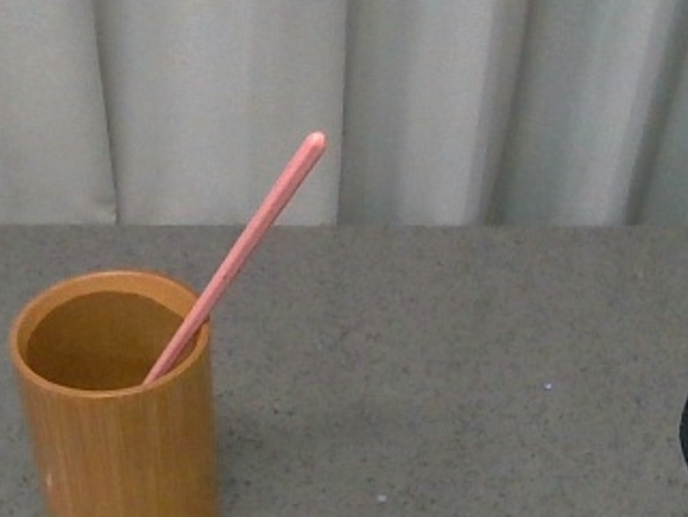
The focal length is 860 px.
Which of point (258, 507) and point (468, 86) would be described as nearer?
point (258, 507)

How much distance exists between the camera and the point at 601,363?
1.792ft

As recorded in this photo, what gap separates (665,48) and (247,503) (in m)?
0.435

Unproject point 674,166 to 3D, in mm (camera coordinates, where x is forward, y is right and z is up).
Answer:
(712, 262, 75)

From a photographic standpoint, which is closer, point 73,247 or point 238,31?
point 238,31

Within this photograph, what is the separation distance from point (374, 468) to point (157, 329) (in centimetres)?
15.0

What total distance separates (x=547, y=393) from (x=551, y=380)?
0.012m

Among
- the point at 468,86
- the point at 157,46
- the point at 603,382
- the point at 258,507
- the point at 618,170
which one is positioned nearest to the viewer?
the point at 258,507

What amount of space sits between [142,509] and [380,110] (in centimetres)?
37.7

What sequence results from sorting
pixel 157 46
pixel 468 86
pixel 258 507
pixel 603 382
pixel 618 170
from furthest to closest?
1. pixel 618 170
2. pixel 468 86
3. pixel 157 46
4. pixel 603 382
5. pixel 258 507

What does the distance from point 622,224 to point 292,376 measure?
341 millimetres

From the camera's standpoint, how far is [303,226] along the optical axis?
2.130 feet

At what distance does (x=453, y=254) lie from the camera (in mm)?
635

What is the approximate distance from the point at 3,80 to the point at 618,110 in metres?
0.443

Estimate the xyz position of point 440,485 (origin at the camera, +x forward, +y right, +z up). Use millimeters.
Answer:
(455, 48, -116)

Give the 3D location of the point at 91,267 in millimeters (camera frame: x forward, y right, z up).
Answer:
(587, -178, -6)

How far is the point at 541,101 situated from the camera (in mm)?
670

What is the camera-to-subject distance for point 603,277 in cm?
62.2

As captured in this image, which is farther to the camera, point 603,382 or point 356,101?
point 356,101

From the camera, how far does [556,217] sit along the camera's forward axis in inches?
28.17

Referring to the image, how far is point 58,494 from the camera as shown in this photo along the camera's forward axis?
348 mm

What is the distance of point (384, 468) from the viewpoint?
461mm

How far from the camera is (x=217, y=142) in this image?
61.2cm
